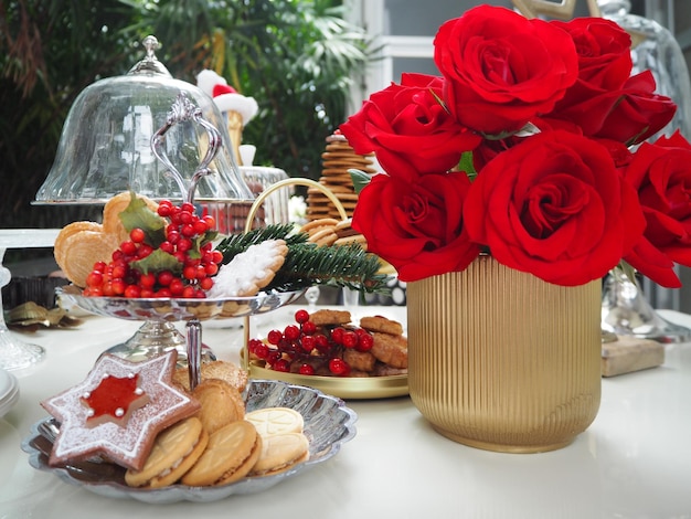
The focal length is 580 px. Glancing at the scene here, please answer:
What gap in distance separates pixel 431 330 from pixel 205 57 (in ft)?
10.8

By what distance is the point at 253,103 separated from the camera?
4.11ft

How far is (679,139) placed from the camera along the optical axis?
0.45 m

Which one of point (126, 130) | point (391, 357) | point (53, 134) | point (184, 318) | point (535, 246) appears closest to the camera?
point (535, 246)

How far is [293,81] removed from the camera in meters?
3.65

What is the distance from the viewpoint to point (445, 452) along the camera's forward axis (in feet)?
1.54

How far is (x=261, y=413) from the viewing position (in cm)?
46

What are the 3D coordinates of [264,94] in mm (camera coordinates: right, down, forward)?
(-528, -1073, 3779)

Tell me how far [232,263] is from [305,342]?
0.18 metres

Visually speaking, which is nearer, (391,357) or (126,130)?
(391,357)

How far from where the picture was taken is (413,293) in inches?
19.5

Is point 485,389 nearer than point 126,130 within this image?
Yes

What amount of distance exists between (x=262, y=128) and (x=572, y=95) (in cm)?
357

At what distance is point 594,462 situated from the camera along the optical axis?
0.45m

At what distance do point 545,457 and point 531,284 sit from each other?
140 mm

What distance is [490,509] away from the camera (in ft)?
1.23

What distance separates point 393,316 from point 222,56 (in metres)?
2.67

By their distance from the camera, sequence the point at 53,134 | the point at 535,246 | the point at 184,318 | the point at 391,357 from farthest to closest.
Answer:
the point at 53,134 → the point at 391,357 → the point at 184,318 → the point at 535,246

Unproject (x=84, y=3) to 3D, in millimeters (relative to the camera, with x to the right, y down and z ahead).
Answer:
(-1407, -1377, 3133)

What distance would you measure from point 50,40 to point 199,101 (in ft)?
9.32

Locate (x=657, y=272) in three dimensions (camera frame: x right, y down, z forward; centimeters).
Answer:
(23, 1, 42)

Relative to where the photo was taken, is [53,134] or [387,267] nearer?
[387,267]

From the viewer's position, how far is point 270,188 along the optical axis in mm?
709
